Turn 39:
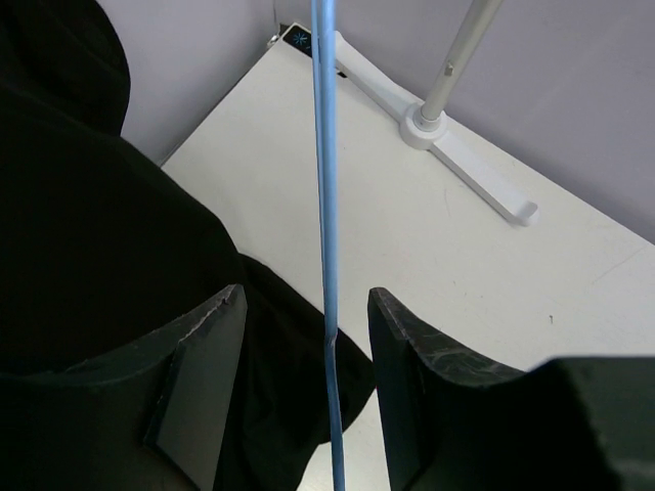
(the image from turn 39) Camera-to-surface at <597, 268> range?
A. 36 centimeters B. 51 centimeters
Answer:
B
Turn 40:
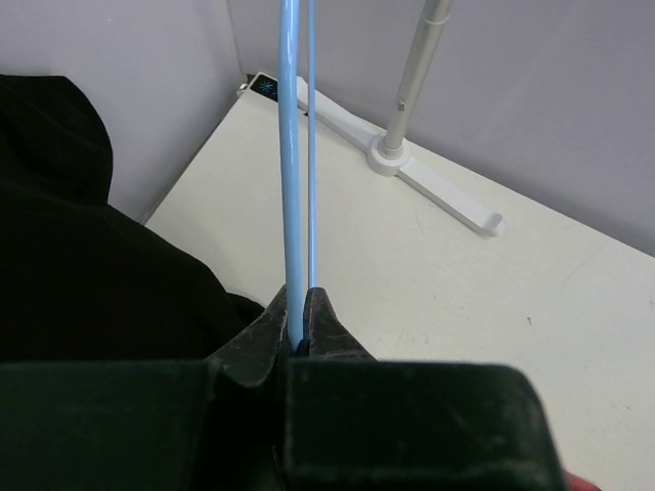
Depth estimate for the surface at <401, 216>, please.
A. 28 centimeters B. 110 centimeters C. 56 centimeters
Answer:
C
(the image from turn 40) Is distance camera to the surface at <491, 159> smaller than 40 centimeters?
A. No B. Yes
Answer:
A
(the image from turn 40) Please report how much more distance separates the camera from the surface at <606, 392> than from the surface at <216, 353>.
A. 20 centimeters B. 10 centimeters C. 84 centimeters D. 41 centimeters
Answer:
D
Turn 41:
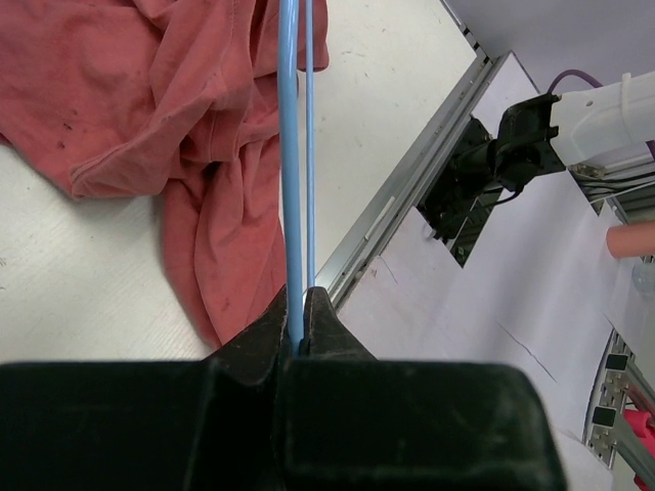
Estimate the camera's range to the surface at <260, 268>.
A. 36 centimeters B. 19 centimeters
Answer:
A
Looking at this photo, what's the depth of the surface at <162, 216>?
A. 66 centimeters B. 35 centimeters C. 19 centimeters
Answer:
B
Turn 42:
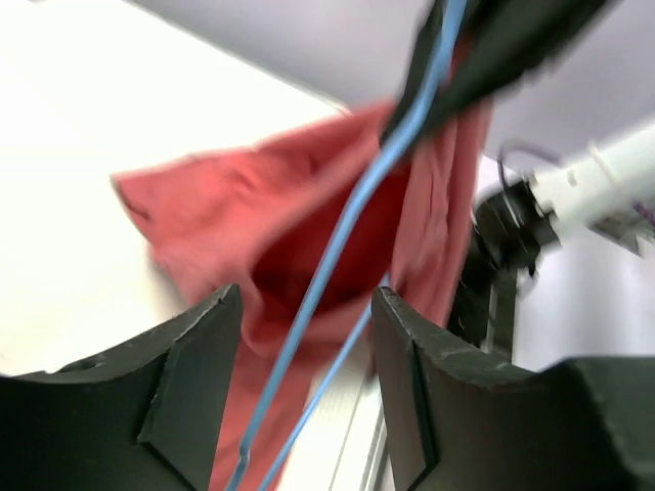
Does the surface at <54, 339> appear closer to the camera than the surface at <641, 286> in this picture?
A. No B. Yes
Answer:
B
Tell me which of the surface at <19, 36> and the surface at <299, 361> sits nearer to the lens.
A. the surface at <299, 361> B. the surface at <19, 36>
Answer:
A
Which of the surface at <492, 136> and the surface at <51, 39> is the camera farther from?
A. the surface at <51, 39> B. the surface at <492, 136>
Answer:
B
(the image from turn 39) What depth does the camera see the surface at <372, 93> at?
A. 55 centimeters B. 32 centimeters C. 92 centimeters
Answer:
A
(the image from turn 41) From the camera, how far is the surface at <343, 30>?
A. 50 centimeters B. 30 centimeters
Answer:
A
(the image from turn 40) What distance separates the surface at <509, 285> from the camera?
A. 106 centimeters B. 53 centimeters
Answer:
B
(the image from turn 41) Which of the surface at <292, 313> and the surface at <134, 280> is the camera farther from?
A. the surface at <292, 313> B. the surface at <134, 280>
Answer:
B
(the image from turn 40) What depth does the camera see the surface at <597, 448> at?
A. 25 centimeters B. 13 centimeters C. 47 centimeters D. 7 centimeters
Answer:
C
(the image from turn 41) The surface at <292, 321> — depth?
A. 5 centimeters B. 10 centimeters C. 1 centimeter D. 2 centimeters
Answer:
B
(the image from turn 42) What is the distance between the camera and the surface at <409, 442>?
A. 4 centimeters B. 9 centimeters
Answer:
B
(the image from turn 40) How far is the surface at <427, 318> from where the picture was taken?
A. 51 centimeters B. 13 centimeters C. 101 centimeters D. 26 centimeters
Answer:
A
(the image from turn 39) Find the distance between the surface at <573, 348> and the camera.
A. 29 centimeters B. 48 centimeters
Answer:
B
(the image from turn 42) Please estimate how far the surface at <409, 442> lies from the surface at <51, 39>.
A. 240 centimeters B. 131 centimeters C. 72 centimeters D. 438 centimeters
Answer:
C
